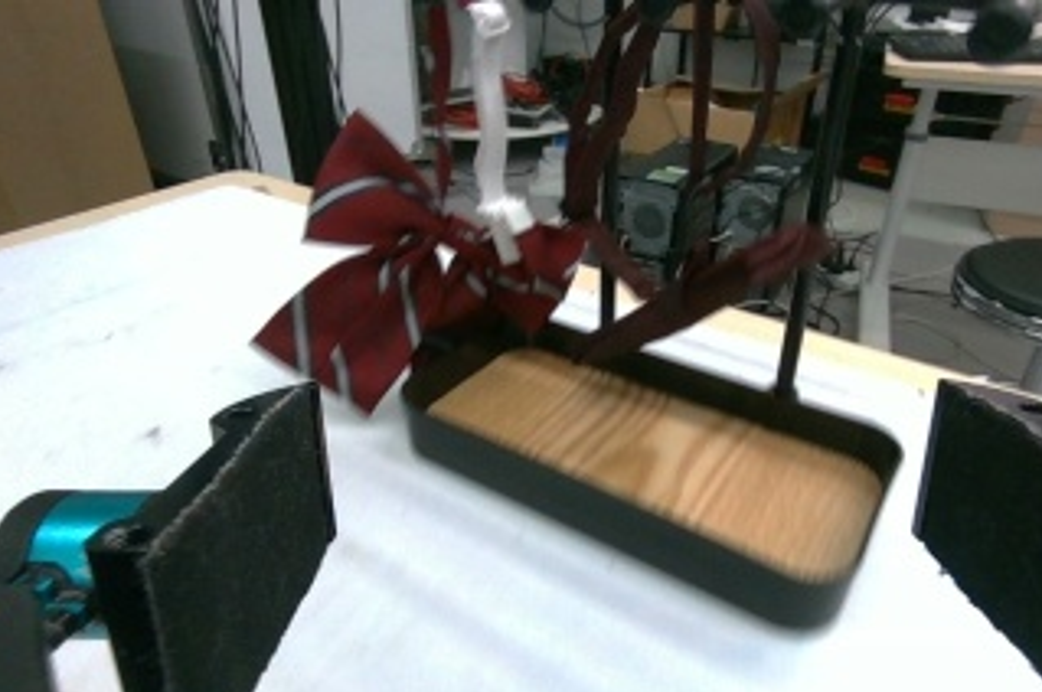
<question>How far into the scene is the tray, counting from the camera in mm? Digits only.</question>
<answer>295</answer>
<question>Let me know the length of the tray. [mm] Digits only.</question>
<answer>204</answer>
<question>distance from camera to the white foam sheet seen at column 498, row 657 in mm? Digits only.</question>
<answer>237</answer>
